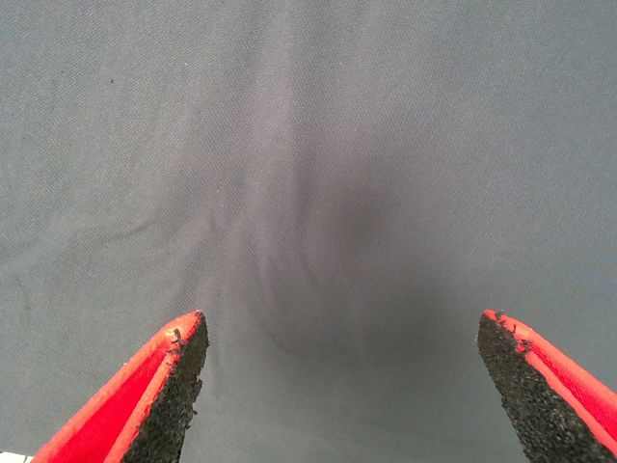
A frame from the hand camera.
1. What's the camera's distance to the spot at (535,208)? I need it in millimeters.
Close to 189mm.
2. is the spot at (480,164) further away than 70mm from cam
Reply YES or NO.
YES
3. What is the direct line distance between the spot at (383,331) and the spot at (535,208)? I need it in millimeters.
roughly 101mm
